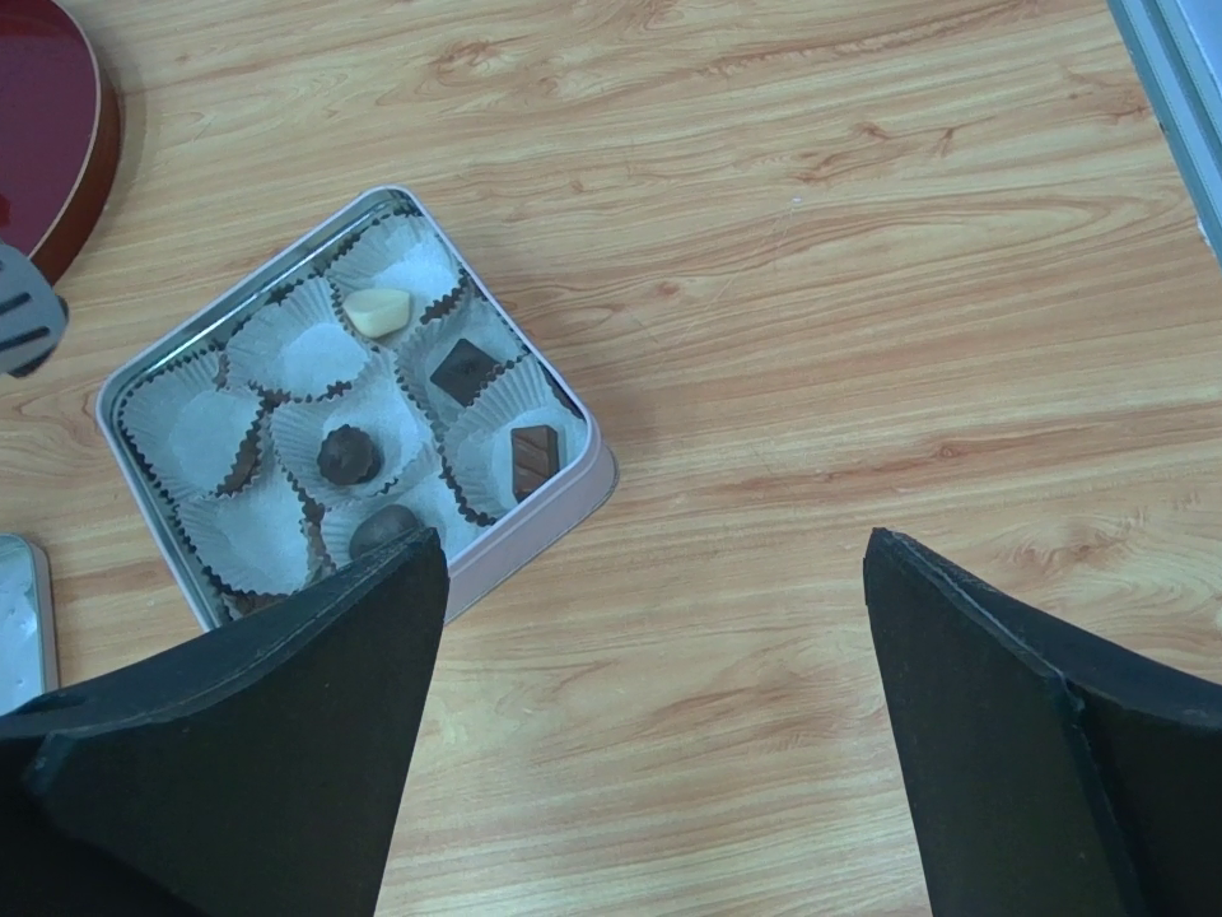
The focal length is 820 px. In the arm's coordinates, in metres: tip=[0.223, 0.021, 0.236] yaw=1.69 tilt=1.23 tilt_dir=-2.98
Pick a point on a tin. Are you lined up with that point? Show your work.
Tin: at (540, 526)
Going straight down, the gripper lands at: (721, 670)
Gap right in the picture: about -0.075 m
Gap up in the picture: about 0.059 m
Picture right, in the arm's axes = (cos(yaw), sin(yaw)) = (cos(1.69), sin(1.69)) = (-0.119, 0.993)
Picture up, in the arm's axes = (-sin(yaw), cos(yaw)) = (-0.993, -0.119)
Move = gap right * picture right + gap up * picture up = -0.075 * (-0.119, 0.993) + 0.059 * (-0.993, -0.119) = (-0.050, -0.081) m
Target = tip + move = (0.223, 0.021) + (-0.050, -0.081) = (0.173, -0.060) m
Distance to move = sqrt((-0.050)^2 + (-0.081)^2) = 0.095 m
Lined up (within 0.02 m)? 0.095 >= 0.02, so no
